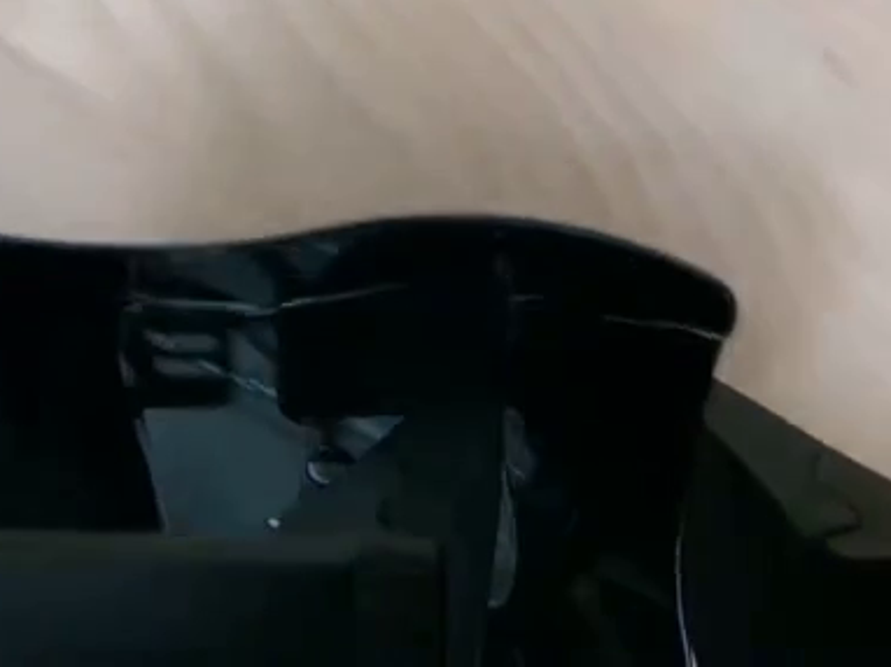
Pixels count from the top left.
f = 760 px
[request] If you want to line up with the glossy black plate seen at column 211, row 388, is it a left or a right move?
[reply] Left for the glossy black plate seen at column 211, row 388.
